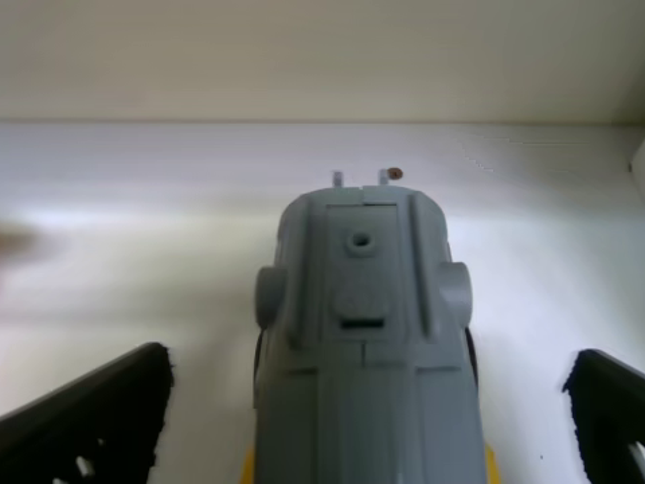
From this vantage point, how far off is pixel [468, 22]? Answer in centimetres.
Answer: Along the camera's viewing axis, pixel [468, 22] is 18 cm out.
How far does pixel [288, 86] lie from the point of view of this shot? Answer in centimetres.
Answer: The depth of pixel [288, 86] is 21 cm.
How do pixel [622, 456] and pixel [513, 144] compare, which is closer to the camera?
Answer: Of the two, pixel [622, 456] and pixel [513, 144], the one nearest the camera is pixel [622, 456].
